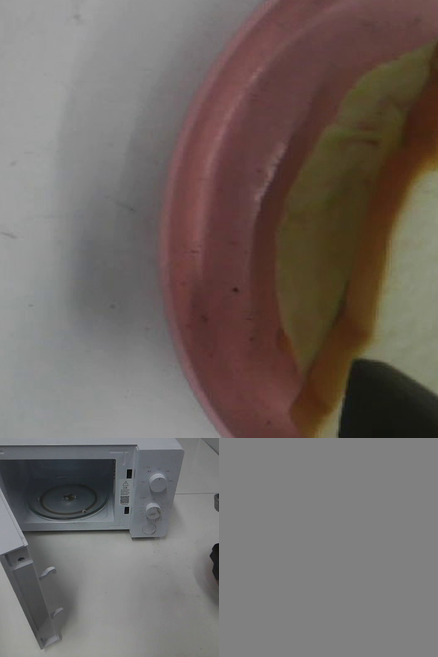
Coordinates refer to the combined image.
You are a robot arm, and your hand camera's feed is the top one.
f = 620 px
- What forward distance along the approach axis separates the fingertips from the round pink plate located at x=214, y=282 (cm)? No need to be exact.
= 11
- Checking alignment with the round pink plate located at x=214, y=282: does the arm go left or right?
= right
